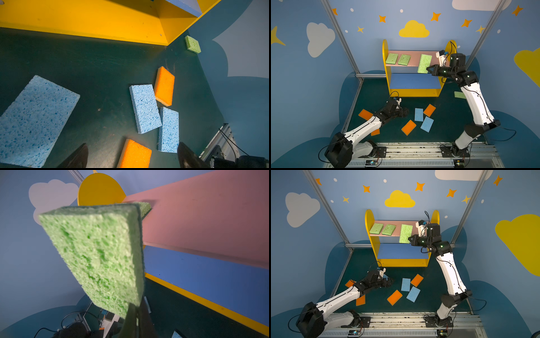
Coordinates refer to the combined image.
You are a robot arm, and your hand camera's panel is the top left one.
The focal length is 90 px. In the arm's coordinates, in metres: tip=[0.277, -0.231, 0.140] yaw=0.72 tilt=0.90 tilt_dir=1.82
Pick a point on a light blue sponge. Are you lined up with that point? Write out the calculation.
Light blue sponge: pixel (33, 120)
Where the gripper would land if lowered straight down: (101, 135)
Offset right in the image ~ -0.109 m
Offset up in the image ~ 0.027 m
Image right, in the arm's axes = (cos(yaw), sin(yaw)) = (cos(0.72), sin(0.72)) = (0.752, 0.659)
Image up, in the arm's axes = (-sin(yaw), cos(yaw)) = (-0.659, 0.752)
Move = offset right * image right + offset up * image up = -0.109 * (0.752, 0.659) + 0.027 * (-0.659, 0.752) = (-0.100, -0.052) m
Goal = tip + move = (0.277, -0.231) + (-0.100, -0.052) = (0.177, -0.283) m
Length of the move = sqrt((-0.100)**2 + (-0.052)**2) = 0.113 m
Lined up (within 0.02 m)? 0.113 >= 0.02, so no
